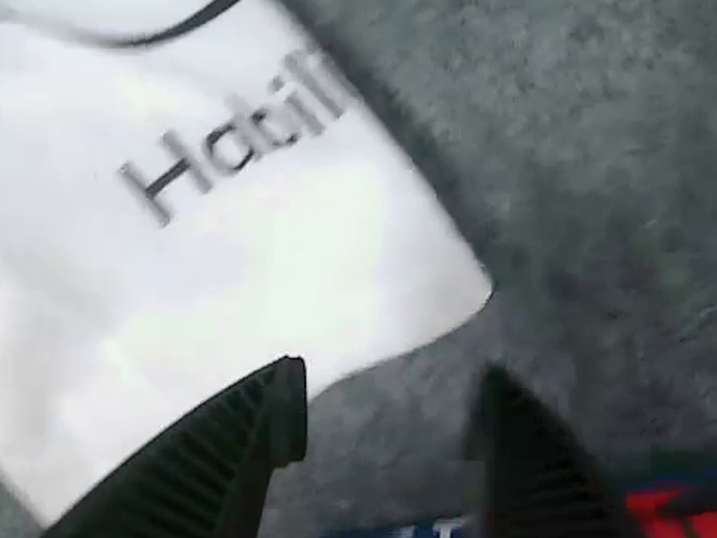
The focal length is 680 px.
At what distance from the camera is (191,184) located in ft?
0.623

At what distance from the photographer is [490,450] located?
0.336ft

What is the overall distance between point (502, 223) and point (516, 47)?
0.050 metres

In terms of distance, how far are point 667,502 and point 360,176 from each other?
5.44 inches

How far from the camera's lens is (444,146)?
0.194 metres

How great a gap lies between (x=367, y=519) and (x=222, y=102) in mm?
144

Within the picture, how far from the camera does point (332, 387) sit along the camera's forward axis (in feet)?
0.702

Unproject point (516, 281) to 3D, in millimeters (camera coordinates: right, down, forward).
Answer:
(48, 4, 209)

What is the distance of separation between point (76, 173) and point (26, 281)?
0.035m

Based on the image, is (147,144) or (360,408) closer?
(147,144)

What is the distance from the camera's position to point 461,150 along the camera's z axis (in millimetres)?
195

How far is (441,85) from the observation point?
18.9 centimetres

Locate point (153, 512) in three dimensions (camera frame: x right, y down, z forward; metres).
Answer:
(-0.027, 0.032, 0.089)

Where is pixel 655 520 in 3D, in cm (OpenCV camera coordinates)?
(9.0, 7.6, 20.9)

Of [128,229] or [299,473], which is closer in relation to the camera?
[128,229]

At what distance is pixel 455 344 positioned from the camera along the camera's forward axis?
214mm

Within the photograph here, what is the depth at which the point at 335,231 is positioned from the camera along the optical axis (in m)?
0.198

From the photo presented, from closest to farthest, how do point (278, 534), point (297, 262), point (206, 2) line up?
point (206, 2) < point (297, 262) < point (278, 534)

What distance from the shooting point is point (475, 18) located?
0.606 feet

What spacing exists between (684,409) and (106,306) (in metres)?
0.189

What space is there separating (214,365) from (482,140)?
0.342 feet

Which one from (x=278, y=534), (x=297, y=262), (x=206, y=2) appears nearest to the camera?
(x=206, y=2)

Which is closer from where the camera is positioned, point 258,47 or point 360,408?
point 258,47
